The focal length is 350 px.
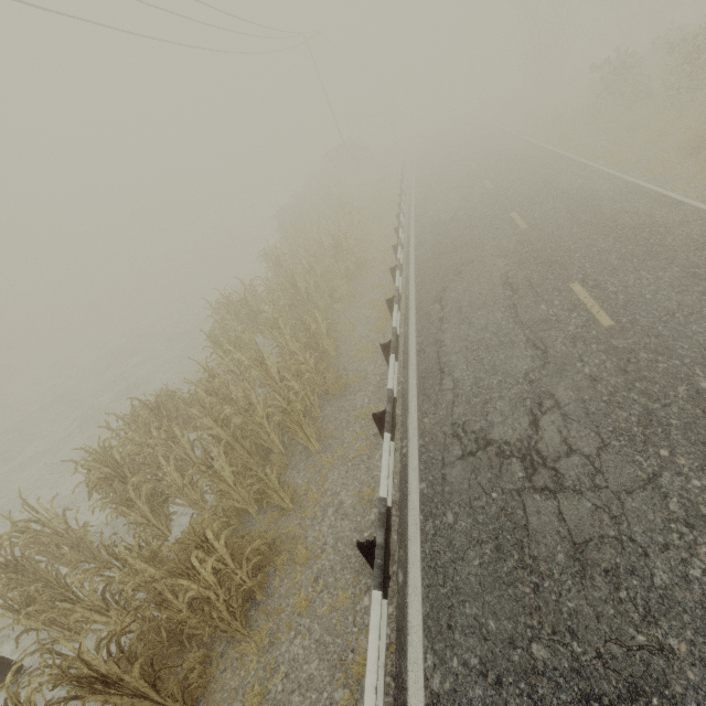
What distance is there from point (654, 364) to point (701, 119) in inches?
602

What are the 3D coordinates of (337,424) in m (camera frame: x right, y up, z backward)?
(-0.33, -1.46, -7.24)

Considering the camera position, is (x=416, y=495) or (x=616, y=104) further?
(x=616, y=104)

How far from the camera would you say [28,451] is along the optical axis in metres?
12.4

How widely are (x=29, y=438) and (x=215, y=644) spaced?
1365cm

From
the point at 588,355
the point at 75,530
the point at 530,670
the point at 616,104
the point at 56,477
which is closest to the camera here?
the point at 530,670

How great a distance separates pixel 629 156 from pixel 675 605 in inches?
645

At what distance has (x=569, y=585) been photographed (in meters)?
3.62

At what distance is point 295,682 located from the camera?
13.1 feet

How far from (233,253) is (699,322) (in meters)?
29.3

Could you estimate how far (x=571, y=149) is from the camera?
1691cm

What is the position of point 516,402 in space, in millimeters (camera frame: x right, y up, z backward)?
(2661, -797, -5734)

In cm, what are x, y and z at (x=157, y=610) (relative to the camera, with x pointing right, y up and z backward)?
(-225, -296, -405)

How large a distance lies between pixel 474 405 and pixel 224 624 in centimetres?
472

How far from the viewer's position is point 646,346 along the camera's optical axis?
5648 millimetres

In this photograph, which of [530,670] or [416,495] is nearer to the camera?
[530,670]

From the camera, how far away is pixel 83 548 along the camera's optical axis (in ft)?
20.4

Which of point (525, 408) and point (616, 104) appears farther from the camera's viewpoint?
point (616, 104)

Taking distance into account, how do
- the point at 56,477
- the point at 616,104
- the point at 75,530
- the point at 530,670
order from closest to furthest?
the point at 530,670 → the point at 75,530 → the point at 56,477 → the point at 616,104

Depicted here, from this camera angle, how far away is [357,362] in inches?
347

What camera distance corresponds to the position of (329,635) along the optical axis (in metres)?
4.24
